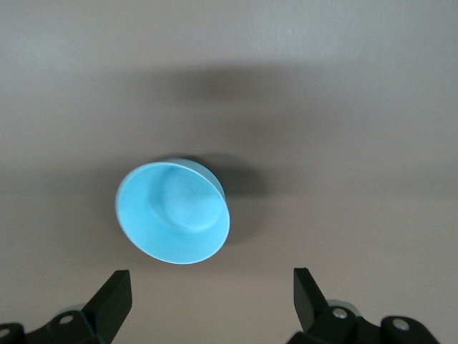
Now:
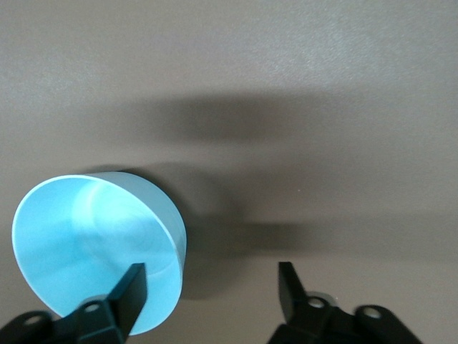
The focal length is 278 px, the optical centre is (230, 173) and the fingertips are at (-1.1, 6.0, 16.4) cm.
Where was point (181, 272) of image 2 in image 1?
[229, 214]
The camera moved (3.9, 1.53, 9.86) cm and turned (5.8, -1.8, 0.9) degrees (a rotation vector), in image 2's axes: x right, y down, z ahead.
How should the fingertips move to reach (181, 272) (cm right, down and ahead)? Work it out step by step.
Match in image 1: (229, 214)
Lens distortion: small
Corrected for the turn = (229, 214) rotated by (-5.8, 1.8, -0.9) degrees = (239, 243)
Disparity in x = 239 - 181 = 58 px
Pixels from centre = 239 - 230 = 9 px
Depth = (focal length · move right - pixels from centre · move ahead) / disparity = (278 · 3.9 - 9 · 9.86) / 58 = (1084.2 - 88.74) / 58 = 995.46 / 58 = 17.2 cm
Right of the camera = (x - centre x) · depth / focal length = (181 - 230) · 17.2 / 278 = -3.0 cm
Down from the camera = (y - centre y) · depth / focal length = (272 - 173) · 17.2 / 278 = 6.1 cm
From the fingertips = (right, down, depth) - fingertips = (-3.0, 6.1, 17.2) - (-1.1, 6.0, 16.4) = (-1.9, 0.1, 0.8) cm
Is that point where the fingertips would close? maybe
